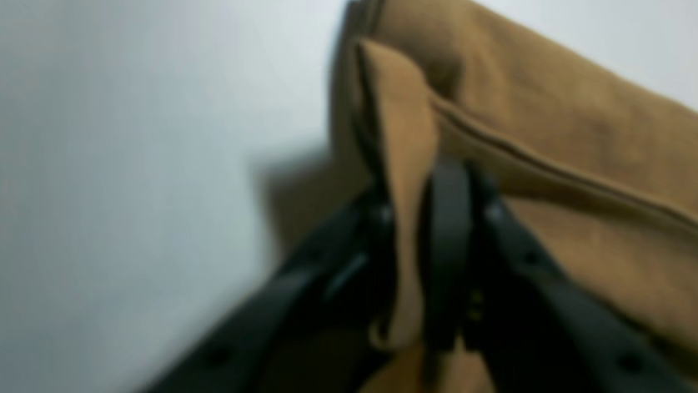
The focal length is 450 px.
depth to the spot at pixel (640, 365): 5.6 cm.
the spot at pixel (105, 88) rearward offset from the spot at pixel (486, 193): 3.1 cm.
the spot at pixel (163, 306) depth from viewpoint: 13.2 cm.
the spot at pixel (64, 80) camera range: 13.0 cm.
camera-to-spot at pixel (258, 7) distance: 14.0 cm.
